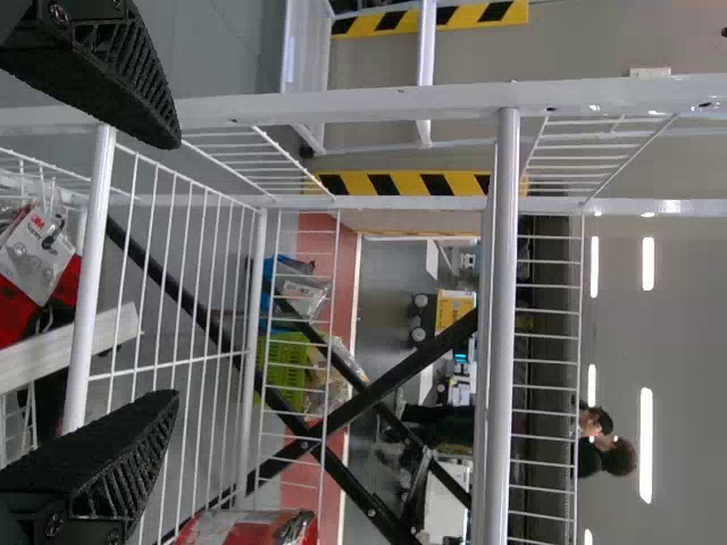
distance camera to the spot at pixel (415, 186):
1.57 metres.
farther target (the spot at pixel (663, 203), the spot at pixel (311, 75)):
The spot at pixel (311, 75).
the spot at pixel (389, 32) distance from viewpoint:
1.66 metres.
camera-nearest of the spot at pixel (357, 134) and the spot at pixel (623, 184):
The spot at pixel (623, 184).
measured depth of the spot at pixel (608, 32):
1.46 metres.
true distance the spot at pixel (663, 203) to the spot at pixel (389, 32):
1.46 metres.
